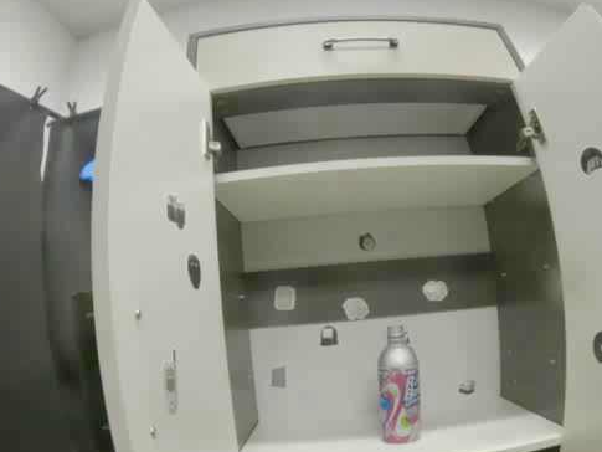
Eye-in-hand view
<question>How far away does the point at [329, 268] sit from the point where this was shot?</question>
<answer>0.731 metres.</answer>
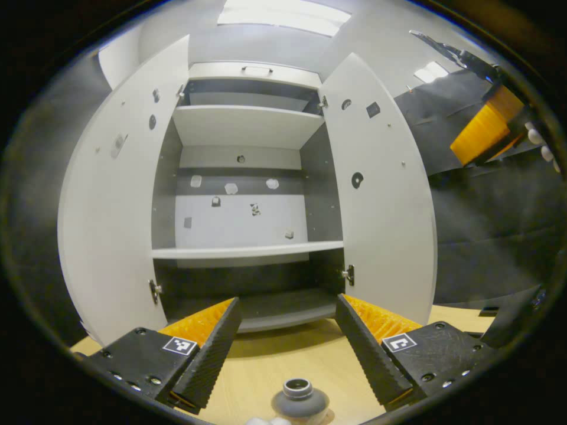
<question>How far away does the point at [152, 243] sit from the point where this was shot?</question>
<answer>0.346 metres.</answer>
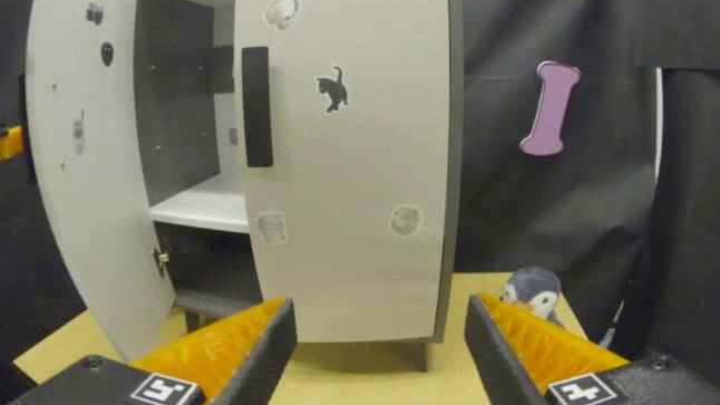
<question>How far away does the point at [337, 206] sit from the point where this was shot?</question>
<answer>0.420 metres.</answer>
